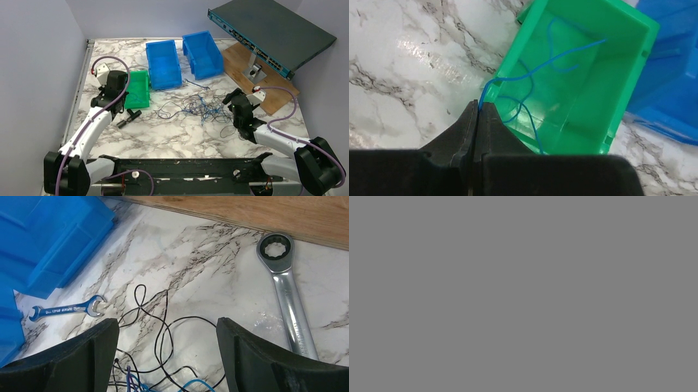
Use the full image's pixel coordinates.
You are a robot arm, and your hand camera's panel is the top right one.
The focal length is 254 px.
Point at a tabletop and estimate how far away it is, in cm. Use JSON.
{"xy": [382, 16], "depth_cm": 26.8}
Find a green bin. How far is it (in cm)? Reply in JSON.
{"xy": [639, 32], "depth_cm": 24.8}
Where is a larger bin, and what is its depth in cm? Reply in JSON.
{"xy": [673, 48], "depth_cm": 22.5}
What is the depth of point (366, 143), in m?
0.259
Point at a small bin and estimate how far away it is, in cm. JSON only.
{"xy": [627, 81], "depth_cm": 23.0}
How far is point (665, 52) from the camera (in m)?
0.230
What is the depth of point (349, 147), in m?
0.255
